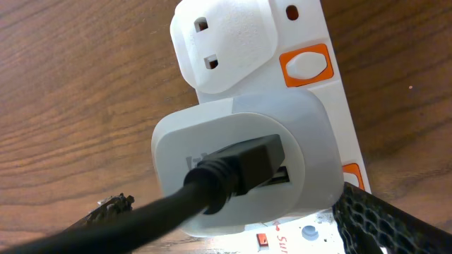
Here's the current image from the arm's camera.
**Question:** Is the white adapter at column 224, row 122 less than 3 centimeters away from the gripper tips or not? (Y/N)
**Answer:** N

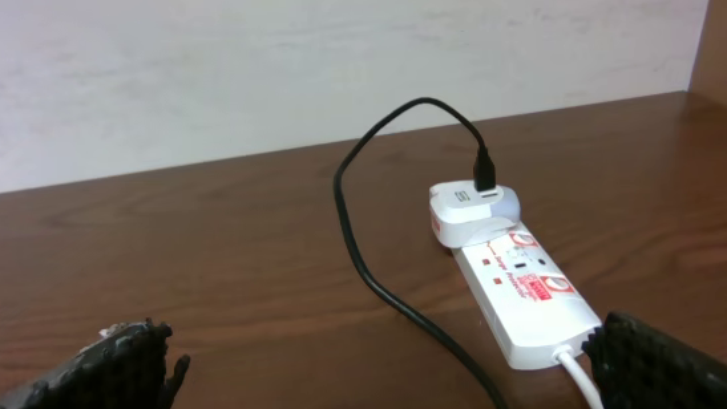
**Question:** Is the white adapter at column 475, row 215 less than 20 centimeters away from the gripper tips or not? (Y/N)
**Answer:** N

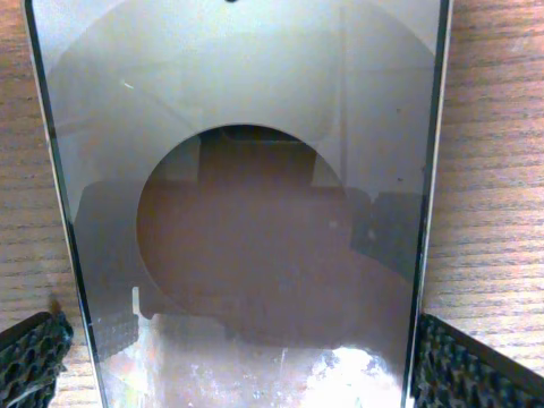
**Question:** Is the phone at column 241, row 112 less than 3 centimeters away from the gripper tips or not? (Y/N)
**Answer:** N

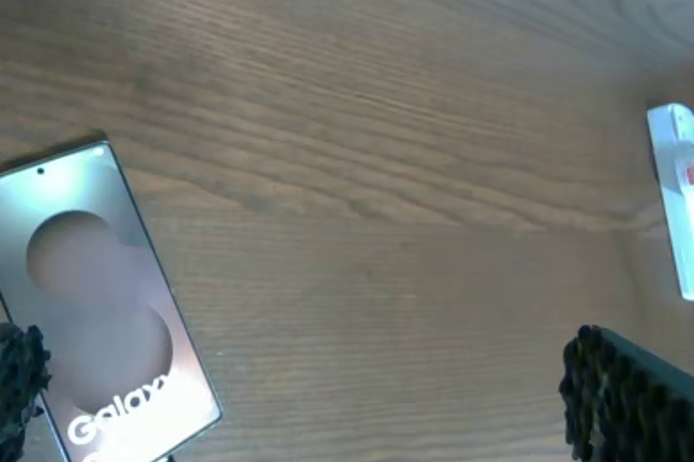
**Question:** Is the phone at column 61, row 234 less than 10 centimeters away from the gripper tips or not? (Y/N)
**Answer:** N

